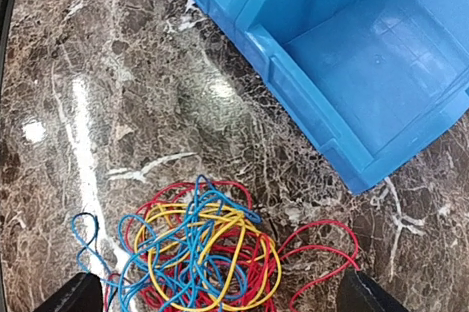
Q1. Looking at this wrist-camera photo, should the end effector go up or down to be pointed right at the blue plastic three-compartment bin at pixel (373, 13)?
A1. up

Q2. how far forward must the claw go to be level with the blue plastic three-compartment bin at pixel (373, 13)
A2. 26.9 centimeters

Q3. How far do the fingertips need to slide left or right to match up with the blue plastic three-compartment bin at pixel (373, 13)?
A3. right by 15.6 centimeters

